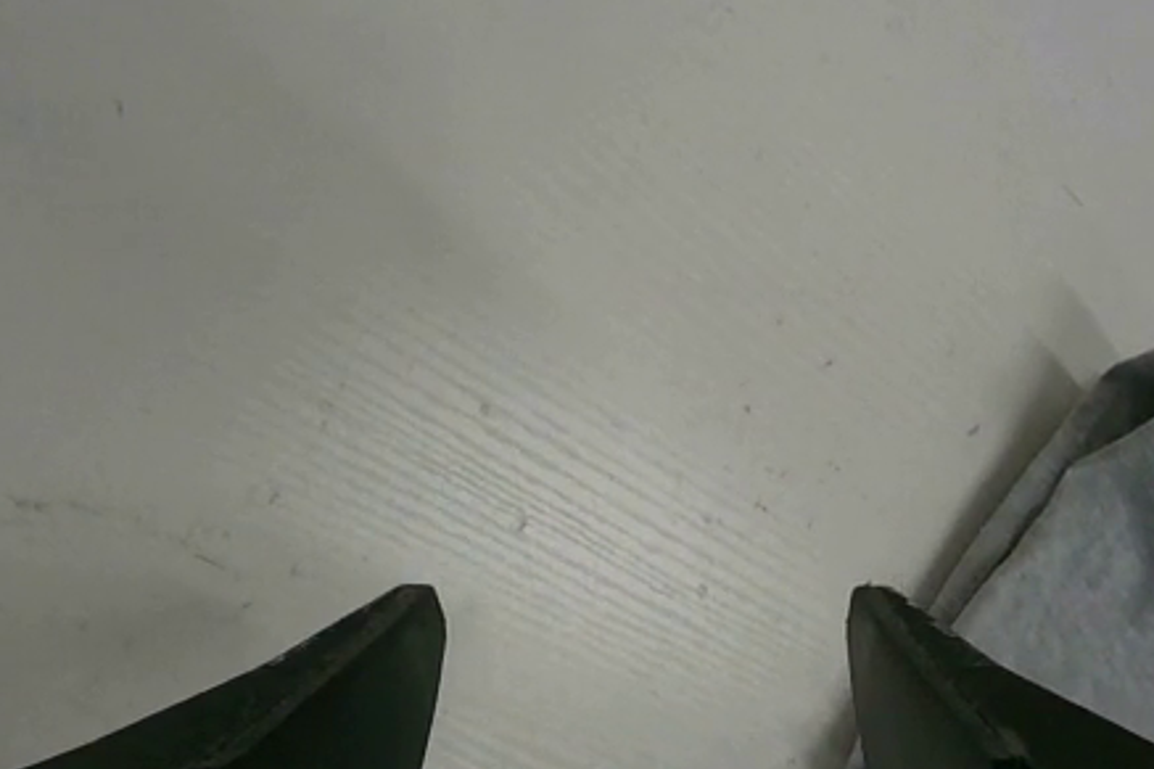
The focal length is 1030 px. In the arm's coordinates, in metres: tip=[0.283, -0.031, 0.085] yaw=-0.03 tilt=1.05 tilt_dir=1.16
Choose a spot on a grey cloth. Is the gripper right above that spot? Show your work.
Grey cloth: pixel (1147, 574)
Going straight down, the gripper lands at: (451, 594)
Offset right in the image ≈ 0.203 m
Offset up in the image ≈ 0.002 m
Image right, in the arm's axes = (cos(yaw), sin(yaw)) = (cos(-0.03), sin(-0.03)) = (1.000, -0.030)
Image up, in the arm's axes = (-sin(yaw), cos(yaw)) = (0.030, 1.000)
Move = offset right × image right + offset up × image up = 0.203 × (1.000, -0.030) + 0.002 × (0.030, 1.000) = (0.203, -0.004) m
Goal = tip + move = (0.283, -0.031) + (0.203, -0.004) = (0.486, -0.035) m
Distance to move = √(0.203² + (-0.004)²) = 0.203 m
Lined up (within 0.02 m)? 0.203 ≥ 0.02, so no
